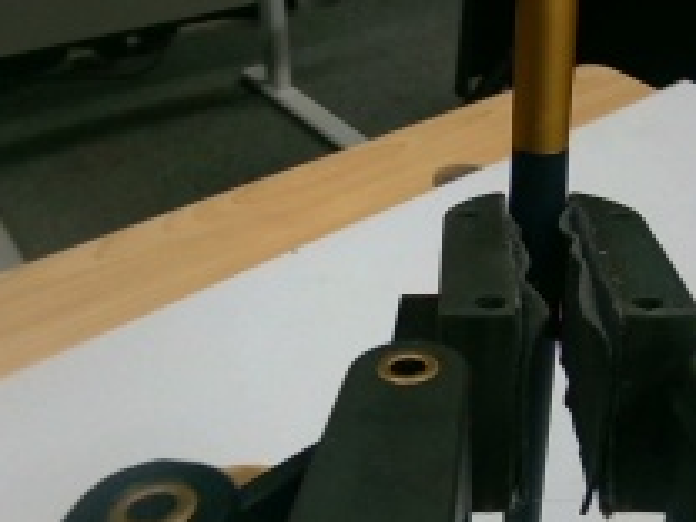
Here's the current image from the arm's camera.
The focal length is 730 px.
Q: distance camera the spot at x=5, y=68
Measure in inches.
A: roughly 79.6 in
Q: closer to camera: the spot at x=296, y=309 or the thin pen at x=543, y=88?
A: the thin pen at x=543, y=88
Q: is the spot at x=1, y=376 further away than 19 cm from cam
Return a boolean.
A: true
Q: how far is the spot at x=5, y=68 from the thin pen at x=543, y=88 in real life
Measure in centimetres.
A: roughly 215.7 cm
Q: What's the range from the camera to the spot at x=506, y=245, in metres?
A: roughly 0.097 m
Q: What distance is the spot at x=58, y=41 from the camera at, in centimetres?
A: roughly 165.9 cm
